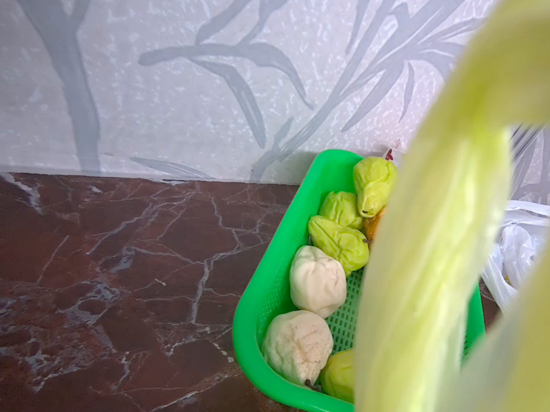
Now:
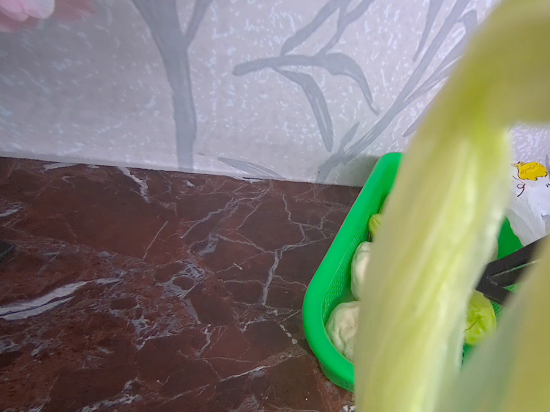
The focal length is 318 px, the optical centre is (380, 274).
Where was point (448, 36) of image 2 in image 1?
[380, 28]
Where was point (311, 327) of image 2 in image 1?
[241, 345]
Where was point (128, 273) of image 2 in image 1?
[17, 302]
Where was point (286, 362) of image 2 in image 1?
[222, 383]
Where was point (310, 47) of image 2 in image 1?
[230, 36]
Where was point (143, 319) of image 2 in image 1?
[41, 355]
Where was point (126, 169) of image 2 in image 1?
[9, 175]
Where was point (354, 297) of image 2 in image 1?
[295, 306]
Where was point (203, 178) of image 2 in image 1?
[113, 182]
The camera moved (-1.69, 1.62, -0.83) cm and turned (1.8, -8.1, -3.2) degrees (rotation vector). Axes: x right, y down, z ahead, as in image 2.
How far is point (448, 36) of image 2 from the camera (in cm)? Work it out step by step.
Match in image 1: (380, 28)
Lens distortion: small, but non-square pixels can throw off triangulation
Depth by eye ≈ 46.6 cm
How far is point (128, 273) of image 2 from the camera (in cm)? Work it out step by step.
Match in image 1: (17, 302)
Lens distortion: small
Corrected for the turn = (17, 302) rotated by (-1.8, 8.1, 3.2) degrees = (105, 291)
Disparity in x = 105 − 128 = -23 px
Pixels from centre = 105 − 380 = -275 px
Depth = (focal length × move right − pixels from centre × move ahead) ÷ disparity = (318 × (-1.69) − (-275) × (-0.83)) ÷ (-23) = (-537.42 − 228.25) ÷ (-23) = -765.67 ÷ (-23) = 33.3 cm
